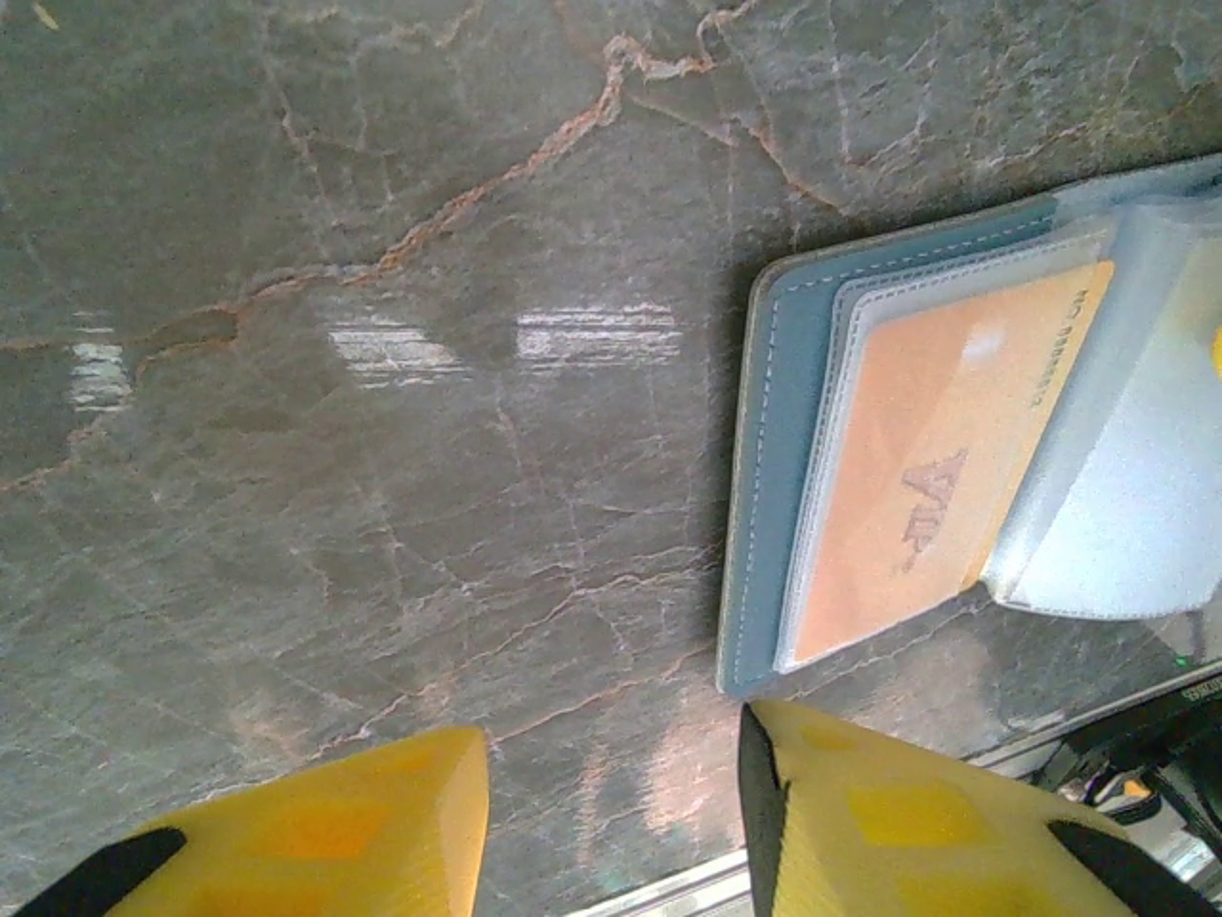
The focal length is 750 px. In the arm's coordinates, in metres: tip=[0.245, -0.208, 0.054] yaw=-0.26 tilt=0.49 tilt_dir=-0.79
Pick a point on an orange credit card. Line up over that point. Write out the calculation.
Orange credit card: at (961, 381)
Going straight down, the gripper lands at: (501, 521)
Gap right in the picture ≈ 0.081 m
Gap up in the picture ≈ 0.012 m
Picture right, in the arm's axes = (cos(yaw), sin(yaw)) = (cos(-0.26), sin(-0.26)) = (0.966, -0.257)
Picture up, in the arm's axes = (-sin(yaw), cos(yaw)) = (0.257, 0.966)
Move = gap right × picture right + gap up × picture up = 0.081 × (0.966, -0.257) + 0.012 × (0.257, 0.966) = (0.081, -0.009) m
New position = tip + move = (0.245, -0.208) + (0.081, -0.009) = (0.326, -0.217) m
Distance to move = √(0.081² + (-0.009)²) = 0.081 m
Lined up already (within 0.02 m)? 0.081 ≥ 0.02, so no
